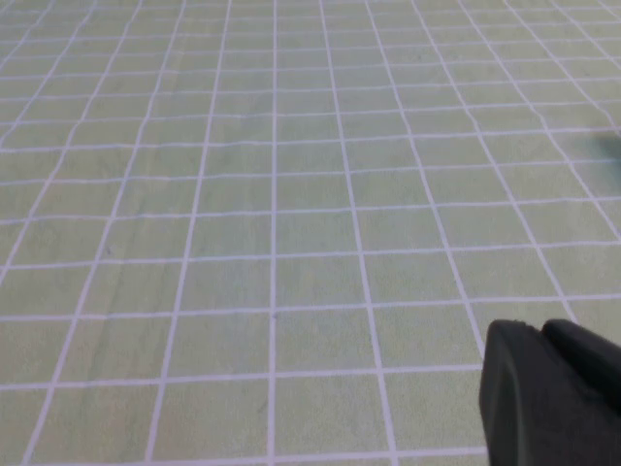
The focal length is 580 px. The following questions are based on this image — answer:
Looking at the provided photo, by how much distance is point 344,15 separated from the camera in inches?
25.30

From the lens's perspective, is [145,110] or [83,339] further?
[145,110]

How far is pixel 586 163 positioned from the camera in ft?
1.350

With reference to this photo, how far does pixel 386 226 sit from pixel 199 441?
176 mm

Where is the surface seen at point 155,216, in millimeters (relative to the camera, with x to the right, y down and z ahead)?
(-100, -16, 386)

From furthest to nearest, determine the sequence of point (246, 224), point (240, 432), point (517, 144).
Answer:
point (517, 144) → point (246, 224) → point (240, 432)

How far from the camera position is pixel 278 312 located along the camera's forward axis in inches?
12.63

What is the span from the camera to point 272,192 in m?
0.403

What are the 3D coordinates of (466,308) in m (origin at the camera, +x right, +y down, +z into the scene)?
(0.086, 0.036, 0.317)

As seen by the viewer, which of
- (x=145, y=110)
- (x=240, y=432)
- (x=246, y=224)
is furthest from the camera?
(x=145, y=110)

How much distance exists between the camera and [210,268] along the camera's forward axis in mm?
348

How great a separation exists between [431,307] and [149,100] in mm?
321

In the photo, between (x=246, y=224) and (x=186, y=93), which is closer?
(x=246, y=224)

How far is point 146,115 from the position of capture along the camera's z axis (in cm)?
49.0

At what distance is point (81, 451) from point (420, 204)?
0.245m

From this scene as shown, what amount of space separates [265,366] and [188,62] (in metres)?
0.371

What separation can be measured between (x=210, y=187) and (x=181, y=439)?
0.191 metres

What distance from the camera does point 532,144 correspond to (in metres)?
0.434

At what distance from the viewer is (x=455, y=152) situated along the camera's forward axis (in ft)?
1.409

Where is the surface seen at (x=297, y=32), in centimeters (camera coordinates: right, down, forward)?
(-1.0, -21.8, 61.3)

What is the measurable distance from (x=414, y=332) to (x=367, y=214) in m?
0.101

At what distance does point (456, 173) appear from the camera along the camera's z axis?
41.1cm

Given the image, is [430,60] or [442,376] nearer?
[442,376]
